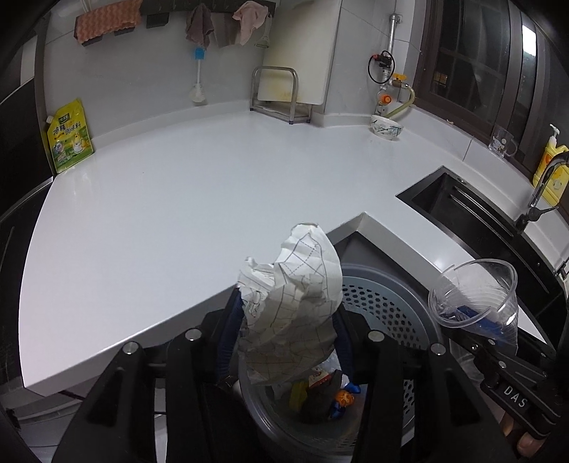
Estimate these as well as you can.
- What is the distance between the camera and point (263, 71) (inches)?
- about 21.9in
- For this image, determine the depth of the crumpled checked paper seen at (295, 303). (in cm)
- about 8.4cm
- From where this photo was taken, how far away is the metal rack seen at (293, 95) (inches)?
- about 19.7in
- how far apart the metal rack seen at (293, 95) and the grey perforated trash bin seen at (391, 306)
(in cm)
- about 55.3cm
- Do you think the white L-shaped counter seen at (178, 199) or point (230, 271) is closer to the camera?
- point (230, 271)
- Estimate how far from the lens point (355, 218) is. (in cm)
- about 27.7cm
